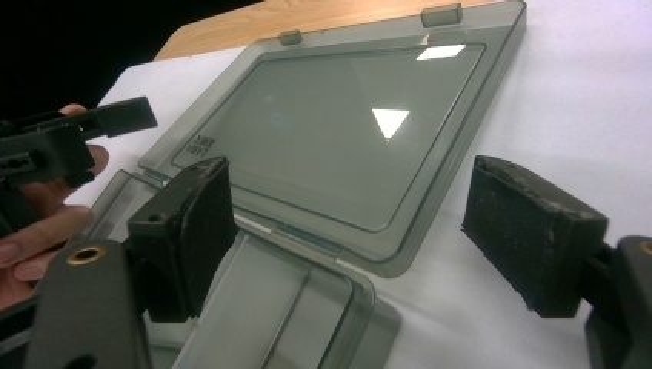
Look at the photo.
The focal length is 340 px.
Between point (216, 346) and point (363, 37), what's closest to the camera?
point (216, 346)
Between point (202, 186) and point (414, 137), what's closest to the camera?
point (202, 186)
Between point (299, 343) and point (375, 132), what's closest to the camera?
point (299, 343)
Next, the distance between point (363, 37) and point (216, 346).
0.196 metres
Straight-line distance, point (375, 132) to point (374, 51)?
0.064 metres
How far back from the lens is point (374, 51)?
0.202 metres
